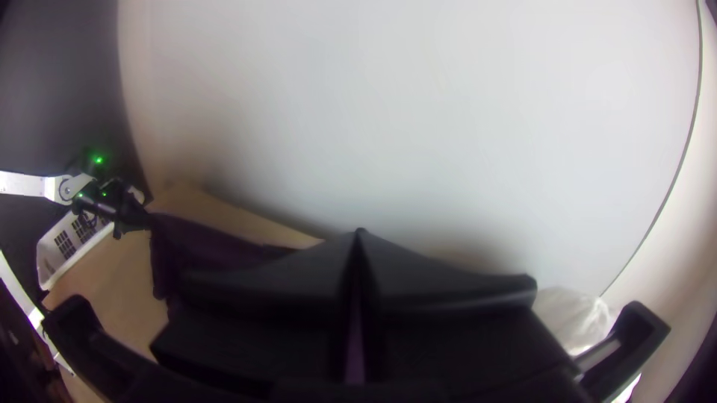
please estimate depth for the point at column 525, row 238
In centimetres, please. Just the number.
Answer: 52.7
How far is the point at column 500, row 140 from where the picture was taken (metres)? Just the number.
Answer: 0.455
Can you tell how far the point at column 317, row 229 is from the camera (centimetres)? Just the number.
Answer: 75.1
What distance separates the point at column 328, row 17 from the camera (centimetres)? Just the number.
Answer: 45.2
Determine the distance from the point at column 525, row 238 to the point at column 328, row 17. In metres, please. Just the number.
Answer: 0.681
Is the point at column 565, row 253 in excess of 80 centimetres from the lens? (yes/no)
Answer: No
